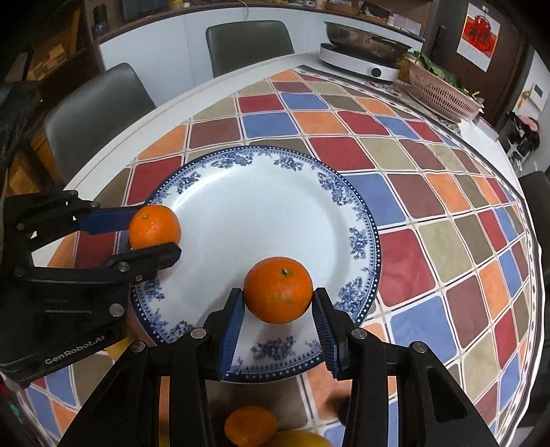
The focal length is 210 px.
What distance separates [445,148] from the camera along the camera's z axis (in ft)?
0.928

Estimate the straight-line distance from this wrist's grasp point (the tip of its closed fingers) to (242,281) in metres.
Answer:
0.039

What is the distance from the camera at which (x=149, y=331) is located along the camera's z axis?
0.121 meters

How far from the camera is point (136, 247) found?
119 mm

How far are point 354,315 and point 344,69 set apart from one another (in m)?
0.620

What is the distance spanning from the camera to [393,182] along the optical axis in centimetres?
21.9

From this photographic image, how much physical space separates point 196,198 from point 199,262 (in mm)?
66

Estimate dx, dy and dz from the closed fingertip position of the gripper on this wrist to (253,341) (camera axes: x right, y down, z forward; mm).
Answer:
(-18, 34, 1)

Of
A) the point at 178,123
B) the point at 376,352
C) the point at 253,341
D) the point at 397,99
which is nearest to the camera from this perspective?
the point at 376,352

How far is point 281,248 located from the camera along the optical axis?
0.558ft

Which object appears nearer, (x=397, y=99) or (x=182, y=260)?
(x=182, y=260)

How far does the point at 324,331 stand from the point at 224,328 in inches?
1.67

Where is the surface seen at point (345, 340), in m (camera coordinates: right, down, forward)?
(0.025, 0.039, 0.070)

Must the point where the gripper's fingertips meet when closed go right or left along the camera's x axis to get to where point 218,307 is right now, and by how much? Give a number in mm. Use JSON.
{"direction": "left", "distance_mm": 45}

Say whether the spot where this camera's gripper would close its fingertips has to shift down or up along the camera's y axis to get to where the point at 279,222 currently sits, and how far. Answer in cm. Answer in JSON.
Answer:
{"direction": "up", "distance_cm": 4.9}

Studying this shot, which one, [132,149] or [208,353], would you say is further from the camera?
[132,149]

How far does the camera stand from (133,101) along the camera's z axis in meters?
0.459

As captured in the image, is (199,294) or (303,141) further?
(303,141)

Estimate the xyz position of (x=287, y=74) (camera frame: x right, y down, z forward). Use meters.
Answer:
(0.022, -0.372, 0.382)

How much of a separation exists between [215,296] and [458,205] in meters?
0.316

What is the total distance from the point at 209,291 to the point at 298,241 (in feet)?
0.265

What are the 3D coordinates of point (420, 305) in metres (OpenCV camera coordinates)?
(0.127, 0.060, 0.150)

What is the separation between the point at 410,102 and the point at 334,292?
1.724 feet

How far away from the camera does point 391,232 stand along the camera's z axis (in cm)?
18.5

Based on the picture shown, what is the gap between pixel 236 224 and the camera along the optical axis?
18.0 cm

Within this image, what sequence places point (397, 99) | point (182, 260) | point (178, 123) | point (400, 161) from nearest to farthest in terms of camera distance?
point (182, 260) → point (400, 161) → point (178, 123) → point (397, 99)

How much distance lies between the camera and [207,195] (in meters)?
0.193
